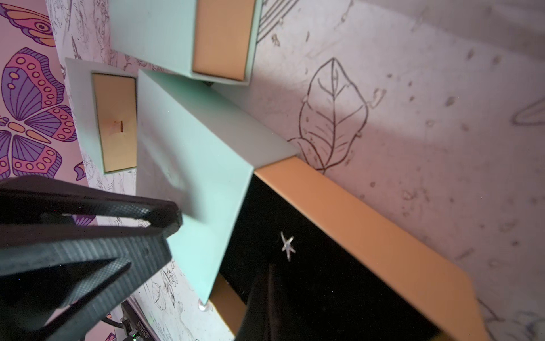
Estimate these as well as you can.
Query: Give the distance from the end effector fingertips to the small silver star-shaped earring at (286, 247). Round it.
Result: 0.02 metres.
